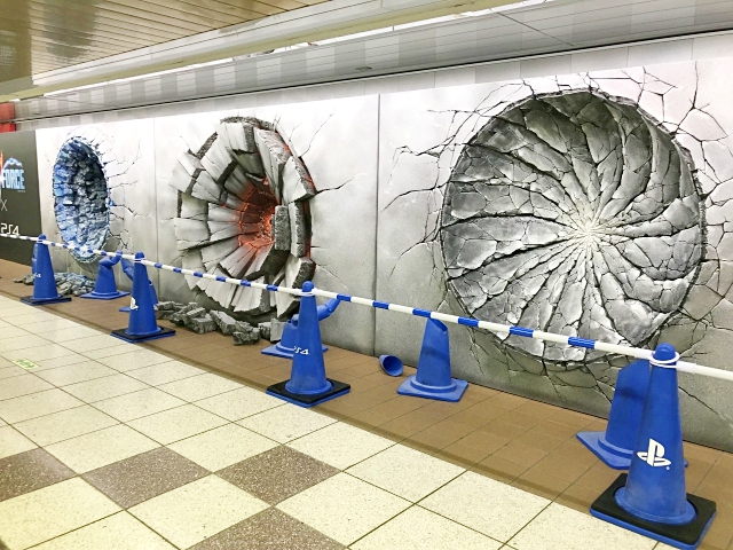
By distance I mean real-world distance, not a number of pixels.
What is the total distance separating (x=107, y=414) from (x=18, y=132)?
27.0 feet

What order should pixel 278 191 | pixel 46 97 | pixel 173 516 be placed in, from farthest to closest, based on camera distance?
pixel 46 97 → pixel 278 191 → pixel 173 516

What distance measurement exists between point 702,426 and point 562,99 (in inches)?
94.5

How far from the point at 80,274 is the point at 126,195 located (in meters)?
2.04

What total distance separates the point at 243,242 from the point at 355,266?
6.22ft

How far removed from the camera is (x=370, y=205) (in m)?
5.25

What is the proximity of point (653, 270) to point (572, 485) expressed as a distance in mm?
1596

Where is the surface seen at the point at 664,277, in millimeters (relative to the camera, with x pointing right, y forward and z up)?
(1996, 3787, -19)

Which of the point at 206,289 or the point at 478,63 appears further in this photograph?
the point at 206,289

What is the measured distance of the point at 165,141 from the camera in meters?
7.30

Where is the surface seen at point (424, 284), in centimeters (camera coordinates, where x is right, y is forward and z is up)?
(51, 495, -9)

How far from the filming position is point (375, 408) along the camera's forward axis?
4.20 meters

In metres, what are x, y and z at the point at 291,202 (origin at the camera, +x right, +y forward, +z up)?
(-0.76, 5.71, 0.73)

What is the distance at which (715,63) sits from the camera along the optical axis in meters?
3.44

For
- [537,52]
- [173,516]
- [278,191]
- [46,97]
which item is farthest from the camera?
[46,97]

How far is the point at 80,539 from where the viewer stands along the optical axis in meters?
2.55

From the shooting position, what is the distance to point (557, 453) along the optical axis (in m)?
3.53

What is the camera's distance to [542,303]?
440 centimetres

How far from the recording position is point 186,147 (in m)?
7.00

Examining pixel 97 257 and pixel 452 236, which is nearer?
pixel 452 236

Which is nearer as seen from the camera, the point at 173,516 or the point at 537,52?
the point at 173,516

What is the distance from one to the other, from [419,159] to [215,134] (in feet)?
9.26

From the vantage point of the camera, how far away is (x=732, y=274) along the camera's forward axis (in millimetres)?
3469
